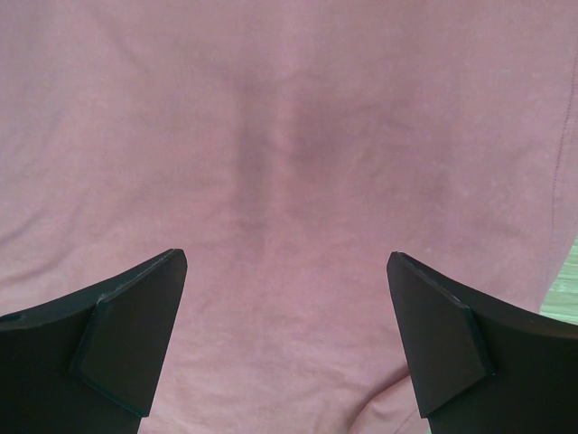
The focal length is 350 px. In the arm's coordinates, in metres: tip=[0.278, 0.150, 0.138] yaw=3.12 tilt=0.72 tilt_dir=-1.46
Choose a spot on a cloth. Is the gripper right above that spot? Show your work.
Cloth: pixel (292, 142)
Spot straight below the gripper: (304, 213)
Error right in the image ≈ -0.010 m
Error up in the image ≈ 0.053 m
Image right, in the arm's axes = (cos(yaw), sin(yaw)) = (cos(3.12), sin(3.12)) = (-1.000, 0.022)
Image up, in the arm's axes = (-sin(yaw), cos(yaw)) = (-0.022, -1.000)
Move = error right × image right + error up × image up = -0.010 × (-1.000, 0.022) + 0.053 × (-0.022, -1.000) = (0.009, -0.053) m
Target = tip + move = (0.278, 0.150) + (0.009, -0.053) = (0.287, 0.097) m
Length of the move = √(0.009² + (-0.053)²) = 0.054 m
Lined up (within 0.02 m)? 0.054 ≥ 0.02, so no
